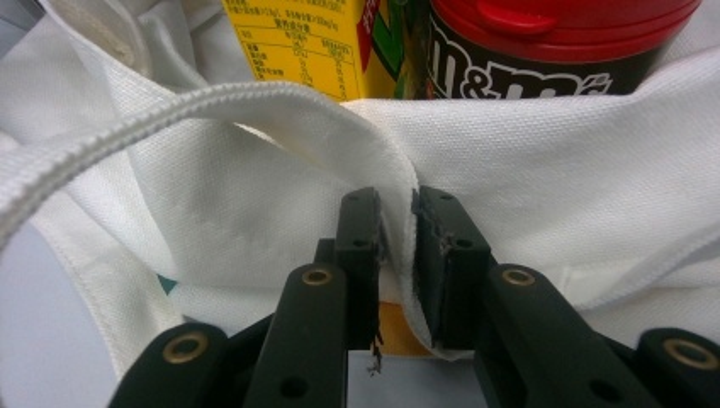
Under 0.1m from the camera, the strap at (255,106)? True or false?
true
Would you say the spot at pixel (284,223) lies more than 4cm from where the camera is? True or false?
true
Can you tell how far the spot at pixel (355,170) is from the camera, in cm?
9.0
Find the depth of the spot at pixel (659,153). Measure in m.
0.086
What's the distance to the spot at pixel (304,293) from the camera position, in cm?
6.4
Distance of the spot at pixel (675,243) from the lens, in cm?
9.3
